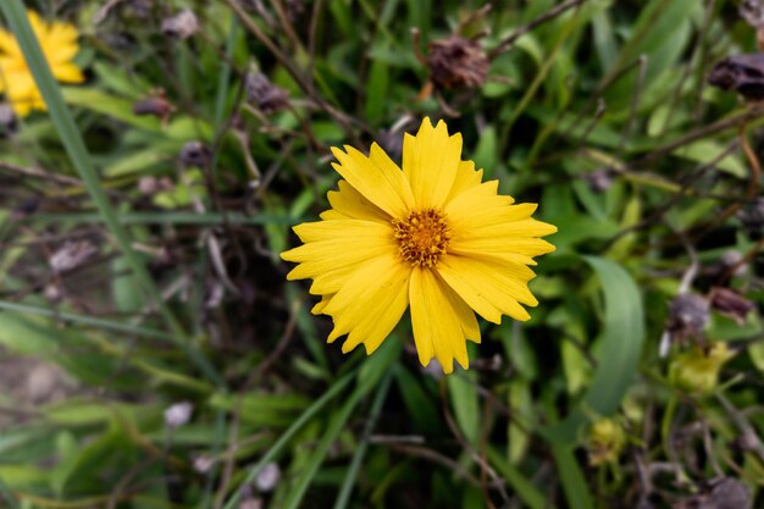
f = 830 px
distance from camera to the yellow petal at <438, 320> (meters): 0.166
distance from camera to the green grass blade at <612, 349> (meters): 0.202
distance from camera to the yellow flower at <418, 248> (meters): 0.169
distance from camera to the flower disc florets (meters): 0.169
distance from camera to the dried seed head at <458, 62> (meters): 0.200
